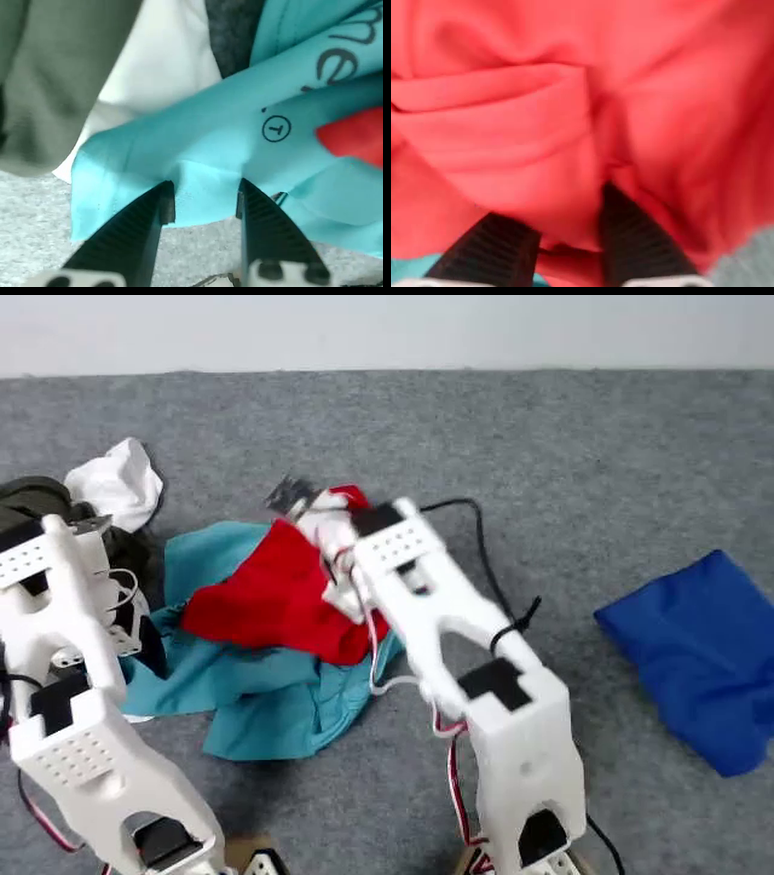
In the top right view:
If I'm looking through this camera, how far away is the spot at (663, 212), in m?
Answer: 0.138 m
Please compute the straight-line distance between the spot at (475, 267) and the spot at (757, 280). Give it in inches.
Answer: 5.9 in
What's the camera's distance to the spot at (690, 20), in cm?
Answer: 11.2 cm
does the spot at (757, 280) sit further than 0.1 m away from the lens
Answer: yes
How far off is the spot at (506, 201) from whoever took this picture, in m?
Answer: 0.106 m
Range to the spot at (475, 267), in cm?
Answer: 8.4 cm
